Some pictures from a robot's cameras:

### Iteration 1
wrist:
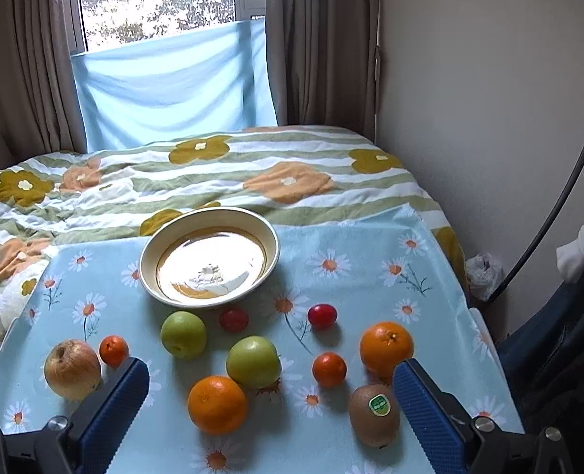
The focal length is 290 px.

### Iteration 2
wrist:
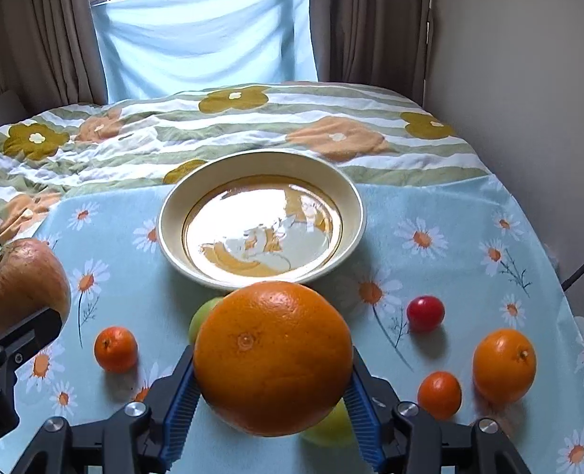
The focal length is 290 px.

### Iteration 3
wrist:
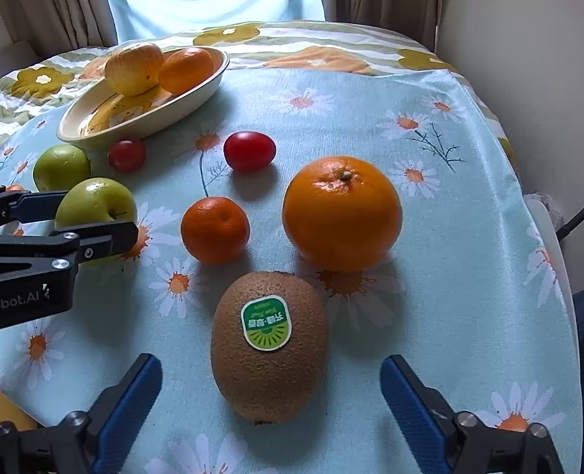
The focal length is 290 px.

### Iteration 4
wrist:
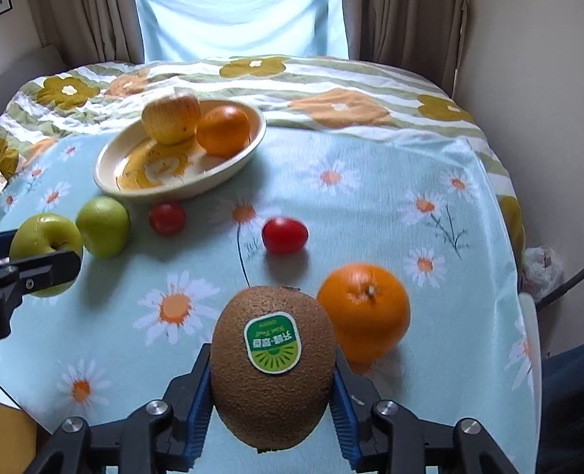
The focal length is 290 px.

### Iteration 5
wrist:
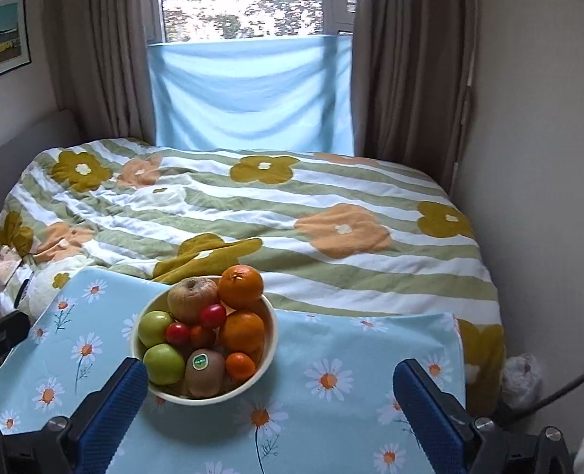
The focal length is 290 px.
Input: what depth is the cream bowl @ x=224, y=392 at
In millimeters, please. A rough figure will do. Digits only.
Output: 298
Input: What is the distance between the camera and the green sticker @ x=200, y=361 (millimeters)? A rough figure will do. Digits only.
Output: 299
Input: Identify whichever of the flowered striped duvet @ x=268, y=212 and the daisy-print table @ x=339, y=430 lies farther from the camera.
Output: flowered striped duvet
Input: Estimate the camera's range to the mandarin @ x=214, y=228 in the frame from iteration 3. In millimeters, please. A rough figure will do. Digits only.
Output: 139
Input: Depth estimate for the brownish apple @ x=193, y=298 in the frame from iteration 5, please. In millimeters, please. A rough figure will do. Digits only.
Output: 343
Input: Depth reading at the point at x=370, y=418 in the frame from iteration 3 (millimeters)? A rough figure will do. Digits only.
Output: 110
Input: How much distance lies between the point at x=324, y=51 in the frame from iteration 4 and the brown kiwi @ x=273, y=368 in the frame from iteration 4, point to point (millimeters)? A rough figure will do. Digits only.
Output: 1643
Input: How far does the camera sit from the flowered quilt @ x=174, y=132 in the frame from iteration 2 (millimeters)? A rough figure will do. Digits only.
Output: 856
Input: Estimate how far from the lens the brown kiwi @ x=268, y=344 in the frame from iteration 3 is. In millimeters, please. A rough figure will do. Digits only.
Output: 98
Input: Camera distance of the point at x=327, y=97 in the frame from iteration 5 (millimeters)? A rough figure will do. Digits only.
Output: 1405
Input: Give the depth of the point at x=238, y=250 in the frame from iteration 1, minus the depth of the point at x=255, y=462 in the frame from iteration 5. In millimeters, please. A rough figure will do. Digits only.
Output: 181
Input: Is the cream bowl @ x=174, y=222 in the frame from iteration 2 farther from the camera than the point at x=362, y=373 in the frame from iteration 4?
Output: yep
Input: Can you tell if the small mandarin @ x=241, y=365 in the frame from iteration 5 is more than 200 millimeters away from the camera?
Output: yep
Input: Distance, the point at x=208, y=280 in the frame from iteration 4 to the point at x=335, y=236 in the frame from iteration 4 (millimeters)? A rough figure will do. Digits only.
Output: 108
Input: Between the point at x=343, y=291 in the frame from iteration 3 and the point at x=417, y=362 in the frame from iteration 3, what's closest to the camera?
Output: point at x=417, y=362 in the frame from iteration 3
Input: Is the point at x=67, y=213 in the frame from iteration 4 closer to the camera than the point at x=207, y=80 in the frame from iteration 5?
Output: yep
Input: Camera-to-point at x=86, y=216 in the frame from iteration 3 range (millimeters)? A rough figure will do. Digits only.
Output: 130
